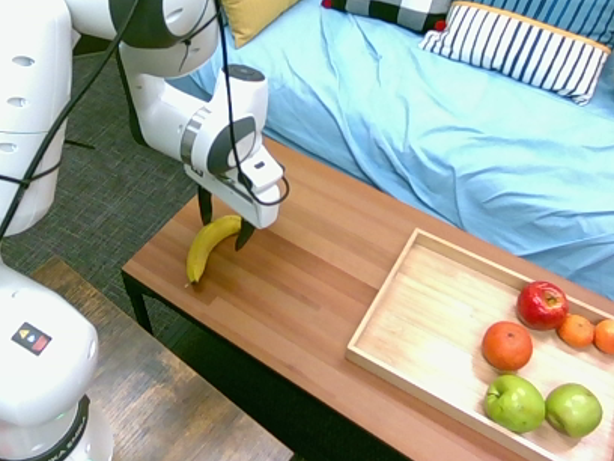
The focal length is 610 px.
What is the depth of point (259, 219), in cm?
101.5
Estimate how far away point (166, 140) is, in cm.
88.9
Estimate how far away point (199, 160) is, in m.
0.879
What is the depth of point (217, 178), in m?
1.056
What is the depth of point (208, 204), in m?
1.127
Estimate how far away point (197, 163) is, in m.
0.886
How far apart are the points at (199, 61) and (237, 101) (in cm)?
22.2
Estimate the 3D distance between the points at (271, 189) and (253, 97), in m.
0.171
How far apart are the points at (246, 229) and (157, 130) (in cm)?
27.8
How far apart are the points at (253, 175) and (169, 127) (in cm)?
17.0
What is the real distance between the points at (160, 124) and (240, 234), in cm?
29.3
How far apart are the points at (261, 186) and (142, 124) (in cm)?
21.5
